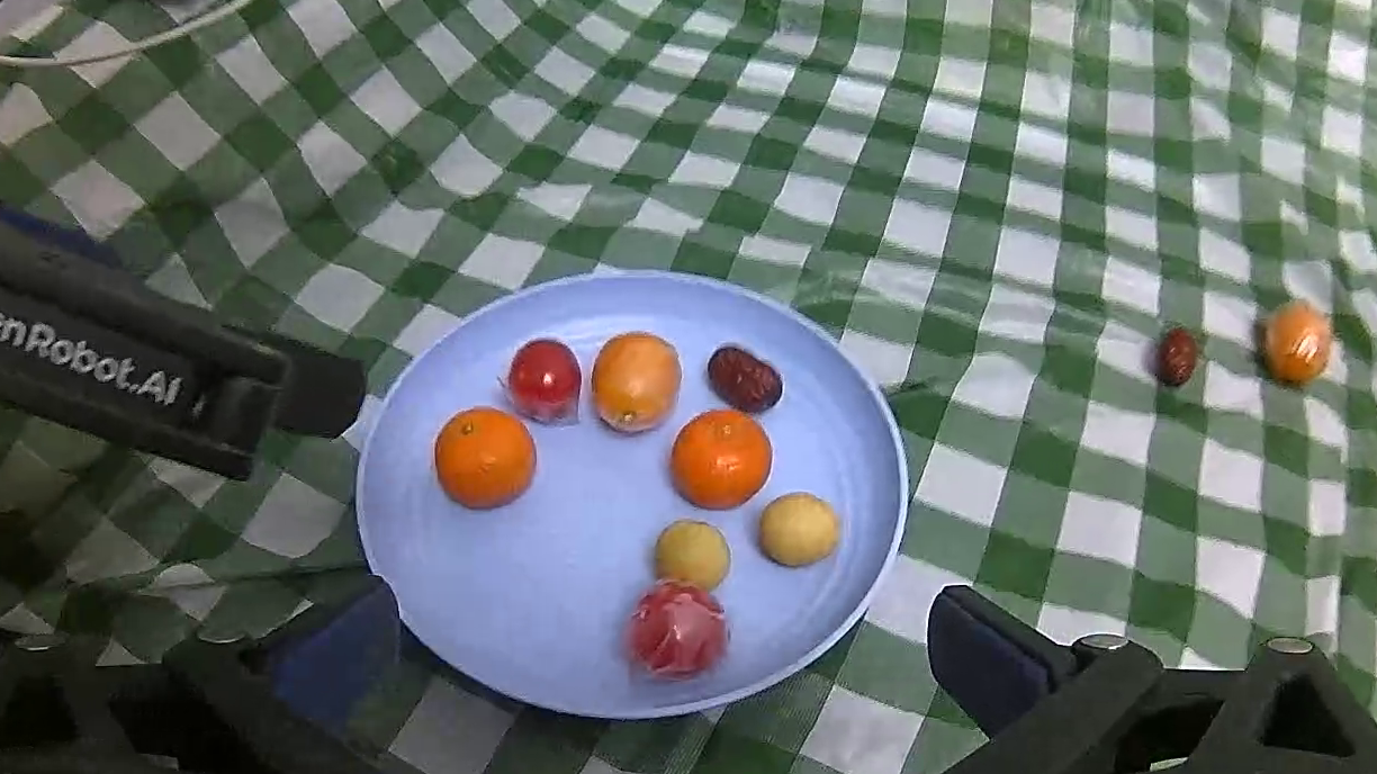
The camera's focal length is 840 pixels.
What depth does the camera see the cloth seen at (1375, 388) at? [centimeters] 34.0 centimeters
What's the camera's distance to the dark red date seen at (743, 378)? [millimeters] 338 millimeters
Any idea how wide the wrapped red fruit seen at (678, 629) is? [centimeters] 3.1 centimeters
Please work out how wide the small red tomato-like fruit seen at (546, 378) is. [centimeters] 3.0 centimeters
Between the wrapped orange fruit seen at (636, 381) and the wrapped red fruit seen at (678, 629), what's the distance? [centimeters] 10.5 centimeters
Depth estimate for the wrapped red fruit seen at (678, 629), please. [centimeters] 25.2 centimeters
